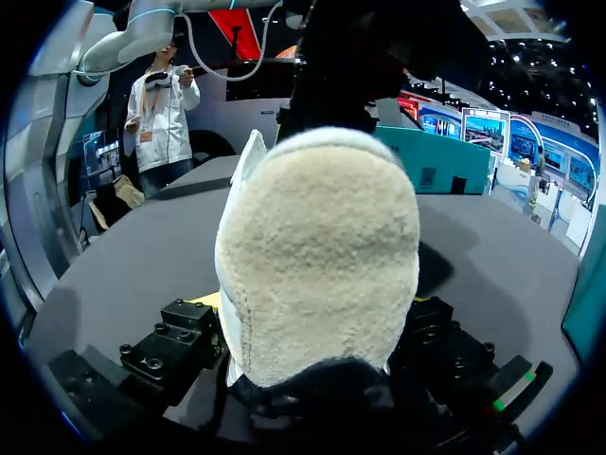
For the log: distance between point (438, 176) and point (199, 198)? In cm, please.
Somewhere around 52.1 cm.
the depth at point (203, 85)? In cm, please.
Maybe 194.1 cm.
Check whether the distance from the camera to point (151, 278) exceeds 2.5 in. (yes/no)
yes
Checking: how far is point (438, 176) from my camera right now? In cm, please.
Approximately 38.3 cm.
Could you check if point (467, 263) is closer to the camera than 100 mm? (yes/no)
no
